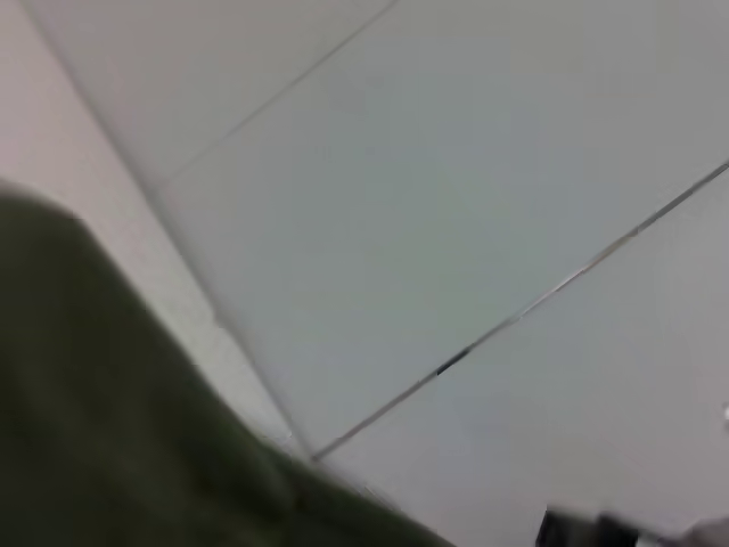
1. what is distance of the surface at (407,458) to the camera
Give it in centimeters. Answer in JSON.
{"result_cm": 70.5}
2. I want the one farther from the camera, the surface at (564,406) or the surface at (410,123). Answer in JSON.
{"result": "surface at (410,123)"}
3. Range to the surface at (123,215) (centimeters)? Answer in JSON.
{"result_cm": 71.5}
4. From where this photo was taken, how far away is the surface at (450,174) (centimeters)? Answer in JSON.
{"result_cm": 76.1}
